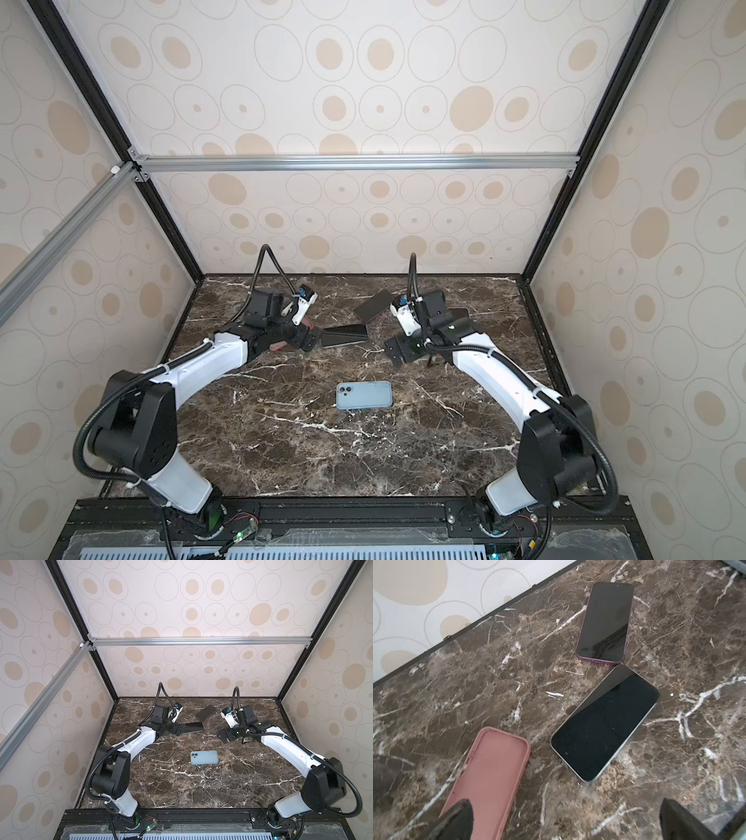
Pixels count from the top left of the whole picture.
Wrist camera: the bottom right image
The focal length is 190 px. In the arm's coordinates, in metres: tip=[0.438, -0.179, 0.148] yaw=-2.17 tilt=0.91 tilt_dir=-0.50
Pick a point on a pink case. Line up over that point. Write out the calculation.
Pink case: at (492, 772)
Going straight down, the gripper lands at: (580, 803)
Gap right in the image ≈ -0.107 m
Gap up in the image ≈ 0.032 m
Image right, in the arm's axes = (cos(yaw), sin(yaw)) = (cos(-2.17), sin(-2.17)) = (-0.564, -0.826)
Image up, in the arm's axes = (-sin(yaw), cos(yaw)) = (0.826, -0.564)
Move = gap right · image right + gap up · image up = -0.107 · (-0.564, -0.826) + 0.032 · (0.826, -0.564) = (0.087, 0.070) m
Goal = tip + move = (0.438, -0.179) + (0.087, 0.070) = (0.525, -0.109) m
Length of the move = √(0.087² + 0.070²) = 0.112 m
Lined up already (within 0.02 m)? 0.112 ≥ 0.02, so no
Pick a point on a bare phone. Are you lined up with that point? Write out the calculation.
Bare phone: at (604, 723)
Going straight down, the gripper lands at: (580, 803)
Gap right in the image ≈ 0.034 m
Gap up in the image ≈ 0.084 m
Image right, in the arm's axes = (cos(yaw), sin(yaw)) = (cos(-2.17), sin(-2.17)) = (-0.564, -0.826)
Image up, in the arm's axes = (-sin(yaw), cos(yaw)) = (0.826, -0.564)
Move = gap right · image right + gap up · image up = 0.034 · (-0.564, -0.826) + 0.084 · (0.826, -0.564) = (0.050, -0.075) m
Goal = tip + move = (0.438, -0.179) + (0.050, -0.075) = (0.488, -0.254) m
Length of the move = √(0.050² + (-0.075)²) = 0.090 m
Lined up (within 0.02 m)? 0.090 ≥ 0.02, so no
